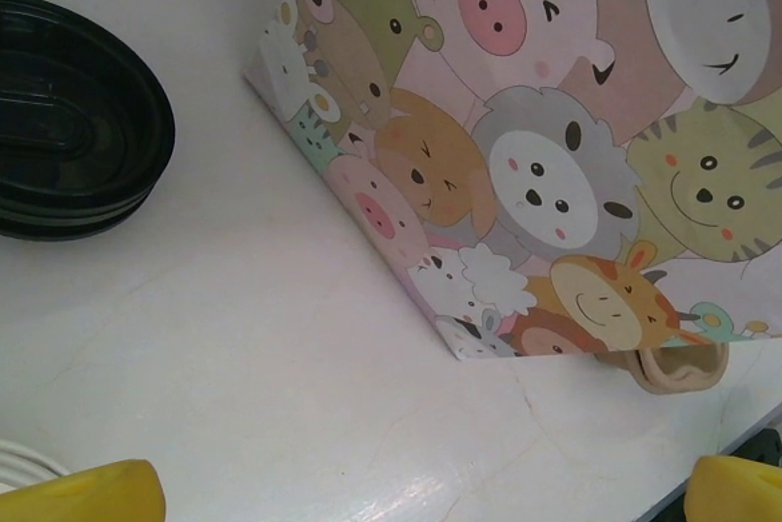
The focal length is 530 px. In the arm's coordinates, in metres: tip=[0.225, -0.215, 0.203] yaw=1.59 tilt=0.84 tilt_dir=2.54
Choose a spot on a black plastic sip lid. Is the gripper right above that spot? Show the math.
Black plastic sip lid: pixel (80, 116)
Where the gripper would land: (209, 432)
Offset right in the picture: about -0.065 m
Offset up in the picture: about 0.131 m
Picture right, in the arm's axes = (cos(yaw), sin(yaw)) = (cos(1.59), sin(1.59)) = (-0.019, 1.000)
Picture up, in the arm's axes = (-sin(yaw), cos(yaw)) = (-1.000, -0.019)
Move = offset right * picture right + offset up * picture up = -0.065 * (-0.019, 1.000) + 0.131 * (-1.000, -0.019) = (-0.130, -0.067) m
New position = tip + move = (0.225, -0.215) + (-0.130, -0.067) = (0.095, -0.282) m
Length of the move = sqrt((-0.130)^2 + (-0.067)^2) = 0.146 m
Lined up (within 0.02 m)? 0.146 >= 0.02, so no
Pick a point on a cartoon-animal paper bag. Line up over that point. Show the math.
Cartoon-animal paper bag: pixel (587, 160)
Where the gripper would land: (209, 432)
Offset right in the picture: about 0.086 m
Offset up in the picture: about 0.093 m
Picture right, in the arm's axes = (cos(yaw), sin(yaw)) = (cos(1.59), sin(1.59)) = (-0.019, 1.000)
Picture up, in the arm's axes = (-sin(yaw), cos(yaw)) = (-1.000, -0.019)
Move = offset right * picture right + offset up * picture up = 0.086 * (-0.019, 1.000) + 0.093 * (-1.000, -0.019) = (-0.095, 0.084) m
New position = tip + move = (0.225, -0.215) + (-0.095, 0.084) = (0.130, -0.131) m
Length of the move = sqrt((-0.095)^2 + 0.084^2) = 0.127 m
Lined up before moving (within 0.02 m)? 0.127 >= 0.02, so no
